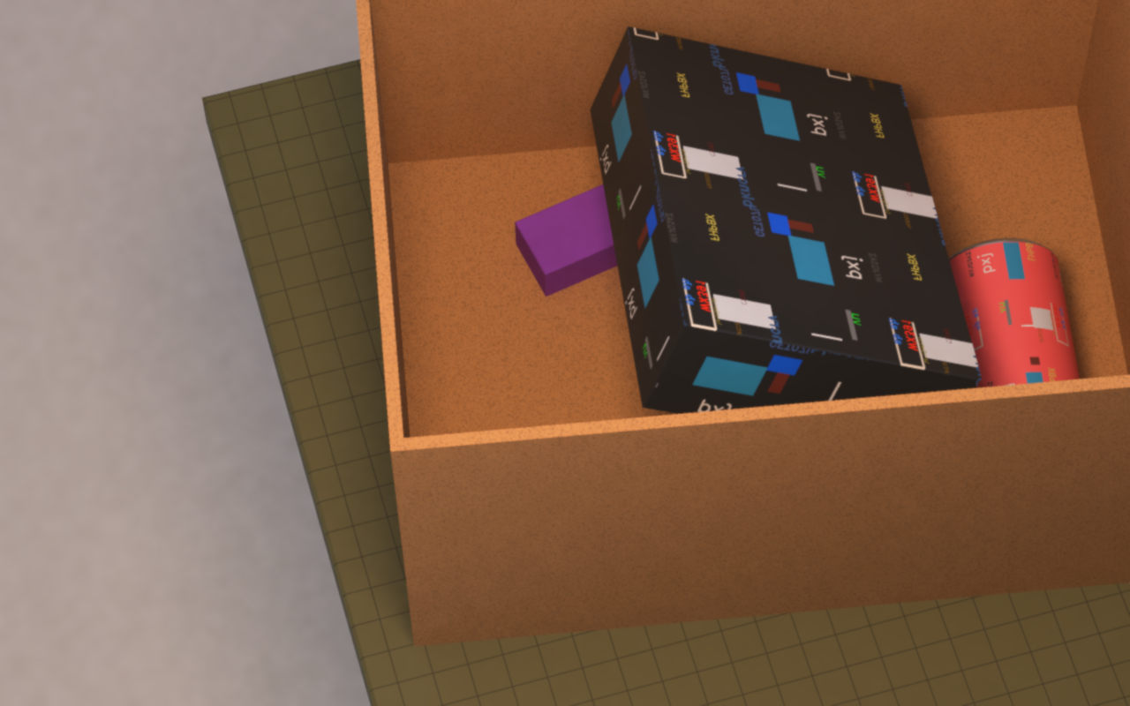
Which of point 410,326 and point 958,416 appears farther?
point 410,326

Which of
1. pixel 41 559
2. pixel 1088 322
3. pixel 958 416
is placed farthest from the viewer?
pixel 41 559

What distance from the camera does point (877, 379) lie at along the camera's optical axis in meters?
1.767

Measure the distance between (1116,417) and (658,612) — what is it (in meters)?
0.279

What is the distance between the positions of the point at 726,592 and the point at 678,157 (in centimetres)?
22.5

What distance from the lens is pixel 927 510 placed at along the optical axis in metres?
1.788

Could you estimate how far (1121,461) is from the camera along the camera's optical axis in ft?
5.774

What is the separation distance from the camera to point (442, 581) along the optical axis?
71.17 inches

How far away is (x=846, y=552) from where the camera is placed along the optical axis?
182.1cm

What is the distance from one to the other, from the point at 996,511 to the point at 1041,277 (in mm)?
163

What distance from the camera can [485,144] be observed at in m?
2.004

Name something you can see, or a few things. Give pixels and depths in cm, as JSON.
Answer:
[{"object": "box", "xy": [772, 231], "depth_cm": 180.3}]

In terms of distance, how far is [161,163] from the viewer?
2952 mm

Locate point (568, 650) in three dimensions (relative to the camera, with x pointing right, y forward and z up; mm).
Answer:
(2, 1871, -154)

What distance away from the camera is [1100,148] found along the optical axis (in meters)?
1.964

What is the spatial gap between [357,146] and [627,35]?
0.206 meters

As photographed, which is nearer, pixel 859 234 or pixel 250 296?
pixel 859 234

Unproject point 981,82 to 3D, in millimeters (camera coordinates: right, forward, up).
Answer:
(230, 1995, 149)
